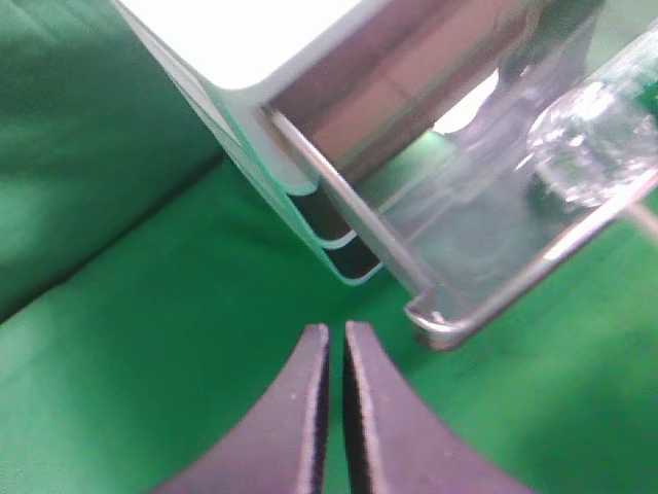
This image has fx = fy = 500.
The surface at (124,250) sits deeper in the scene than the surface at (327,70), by 280 mm.
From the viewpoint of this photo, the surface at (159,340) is 523 mm away.
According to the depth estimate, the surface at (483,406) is 425 mm from the camera.
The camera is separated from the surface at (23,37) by 408 mm.
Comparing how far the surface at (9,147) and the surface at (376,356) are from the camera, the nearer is the surface at (376,356).
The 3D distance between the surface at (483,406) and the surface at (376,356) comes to 368 mm.
